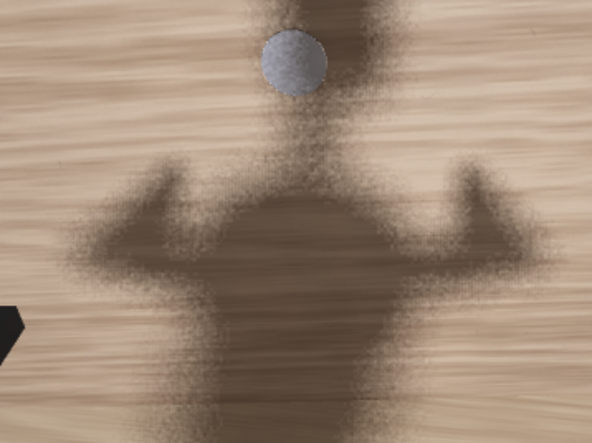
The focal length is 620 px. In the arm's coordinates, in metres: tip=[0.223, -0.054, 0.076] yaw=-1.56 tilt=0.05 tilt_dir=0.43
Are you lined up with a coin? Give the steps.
Coin: at (293, 61)
Where the gripper would land: (348, 67)
Gap right in the image ≈ -0.019 m
Gap up in the image ≈ 0.002 m
Image right, in the arm's axes = (cos(yaw), sin(yaw)) = (cos(-1.56), sin(-1.56)) = (0.011, -1.000)
Image up, in the arm's axes = (-sin(yaw), cos(yaw)) = (1.000, 0.011)
Move = gap right * image right + gap up * image up = -0.019 * (0.011, -1.000) + 0.002 * (1.000, 0.011) = (0.002, 0.019) m
Target = tip + move = (0.223, -0.054) + (0.002, 0.019) = (0.225, -0.035) m
Length of the move = sqrt(0.002^2 + 0.019^2) = 0.019 m
Lined up (within 0.02 m)? 0.019 < 0.02, so yes
